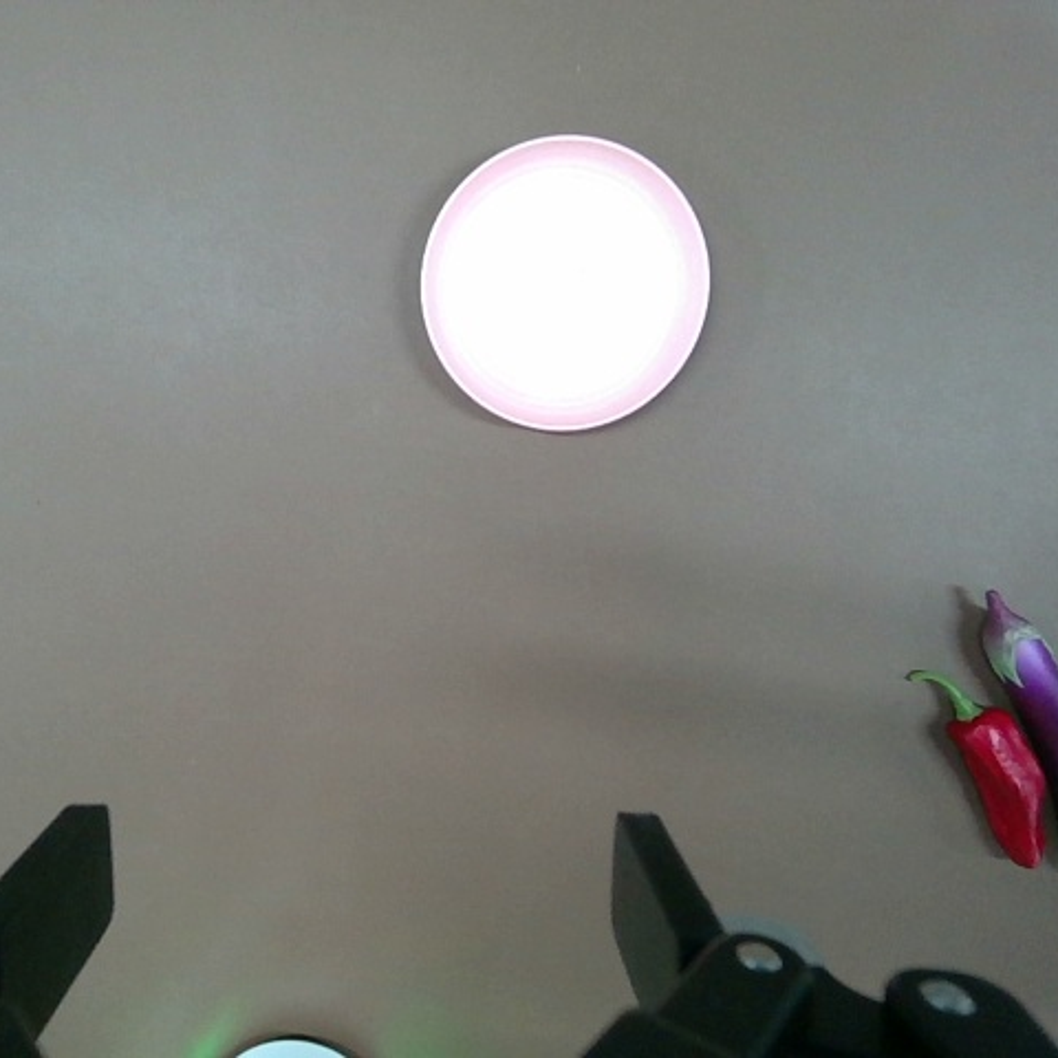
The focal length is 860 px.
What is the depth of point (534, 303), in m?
0.604
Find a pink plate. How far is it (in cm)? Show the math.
Pixel: (565, 276)
Edge pixels: (565, 137), (565, 430)
Size in the image = 430 − 137 = 293 px
Real size ≈ 19.8 cm
Distance from the camera = focal length × real size / size in the image = 860 × 19.8 / 293 = 58.1 cm
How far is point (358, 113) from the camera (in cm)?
59.7
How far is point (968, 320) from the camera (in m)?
0.608
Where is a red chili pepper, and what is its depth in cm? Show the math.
Pixel: (999, 759)
Edge pixels: (956, 686), (1044, 849)
Size in the image = √((1044 − 956)² + (849 − 686)²) = 185 px
Real size ≈ 13.5 cm
Distance from the camera = focal length × real size / size in the image = 860 × 13.5 / 185 = 62.8 cm
